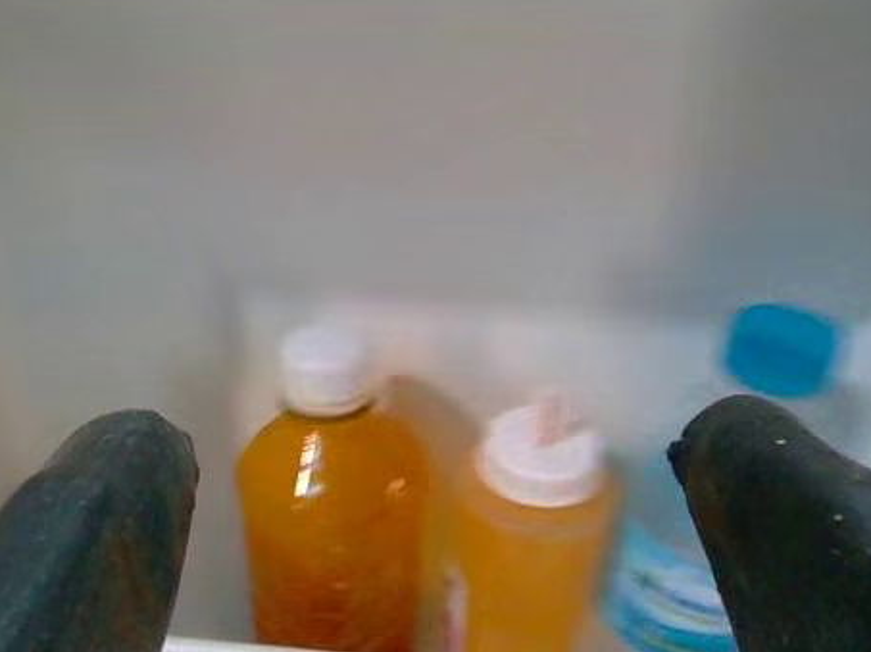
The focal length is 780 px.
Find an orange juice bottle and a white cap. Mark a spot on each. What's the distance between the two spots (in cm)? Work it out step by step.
Orange juice bottle: at (331, 481), depth ≈ 26.5 cm
White cap: at (327, 362), depth ≈ 25.5 cm
Gap in the image plane ≈ 4.0 cm
Depth gap = 26.5 - 25.5 = 1.0 cm
Straight-line distance = sqrt(gap in the image plane^2 + depth gap^2) = sqrt(4.0^2 + 1.0^2) = 4.1 cm
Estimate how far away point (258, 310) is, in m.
0.29
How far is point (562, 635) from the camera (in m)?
0.28
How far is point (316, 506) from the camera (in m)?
0.27
